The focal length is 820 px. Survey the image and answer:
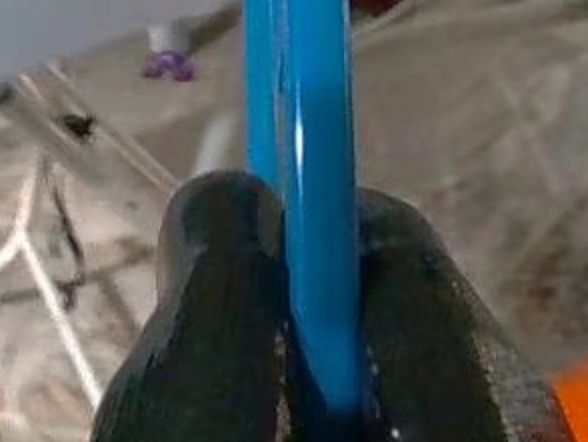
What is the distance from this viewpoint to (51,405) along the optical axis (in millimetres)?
1043

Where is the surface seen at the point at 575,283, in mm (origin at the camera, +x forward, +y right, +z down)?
(1116, 376, 83)

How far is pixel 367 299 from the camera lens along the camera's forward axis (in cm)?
6.9

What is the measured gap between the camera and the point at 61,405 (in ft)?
3.418

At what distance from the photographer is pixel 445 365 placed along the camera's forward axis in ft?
0.205

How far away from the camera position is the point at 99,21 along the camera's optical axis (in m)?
0.347

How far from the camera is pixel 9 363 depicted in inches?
43.18

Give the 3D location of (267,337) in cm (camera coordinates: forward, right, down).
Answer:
(6.4, -0.2, 0.9)

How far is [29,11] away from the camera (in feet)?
1.088

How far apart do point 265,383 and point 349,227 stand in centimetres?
1.5

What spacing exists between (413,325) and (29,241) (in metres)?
1.031

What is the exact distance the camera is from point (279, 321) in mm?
67

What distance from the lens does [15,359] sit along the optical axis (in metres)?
1.101

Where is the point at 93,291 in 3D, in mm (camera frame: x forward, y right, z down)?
(1178, -295, 103)
